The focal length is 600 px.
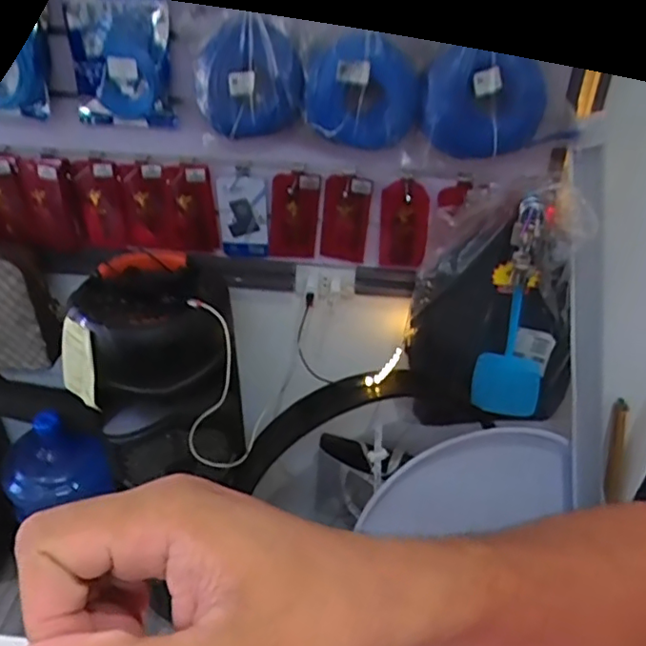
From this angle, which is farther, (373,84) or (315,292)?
(315,292)

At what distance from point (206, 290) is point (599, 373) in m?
0.829

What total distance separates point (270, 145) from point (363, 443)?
0.752 meters

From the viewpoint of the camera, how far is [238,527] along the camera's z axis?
0.192 metres

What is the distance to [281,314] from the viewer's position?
115.1 cm

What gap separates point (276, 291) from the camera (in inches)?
44.69

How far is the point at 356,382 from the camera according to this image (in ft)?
3.619

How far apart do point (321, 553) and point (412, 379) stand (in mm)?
950

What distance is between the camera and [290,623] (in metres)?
0.180

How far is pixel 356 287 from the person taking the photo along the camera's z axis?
1126mm

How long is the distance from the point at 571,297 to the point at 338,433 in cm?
60.8

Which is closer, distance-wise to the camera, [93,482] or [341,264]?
[341,264]

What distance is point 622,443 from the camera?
1.367 meters

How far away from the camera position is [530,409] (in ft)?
3.976

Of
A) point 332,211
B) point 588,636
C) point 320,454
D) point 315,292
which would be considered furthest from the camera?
point 320,454

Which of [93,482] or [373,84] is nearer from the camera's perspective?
[373,84]

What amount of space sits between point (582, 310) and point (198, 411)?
722 millimetres

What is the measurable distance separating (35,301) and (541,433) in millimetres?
1016

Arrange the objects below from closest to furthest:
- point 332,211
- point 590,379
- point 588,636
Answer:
point 588,636 → point 332,211 → point 590,379

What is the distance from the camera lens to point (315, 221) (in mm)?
1027

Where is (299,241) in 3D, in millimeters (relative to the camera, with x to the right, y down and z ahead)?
(-41, -145, 1061)

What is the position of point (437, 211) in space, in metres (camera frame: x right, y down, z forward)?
(0.177, -0.173, 0.921)

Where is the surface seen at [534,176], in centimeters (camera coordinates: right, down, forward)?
(32.8, -22.7, 92.9)
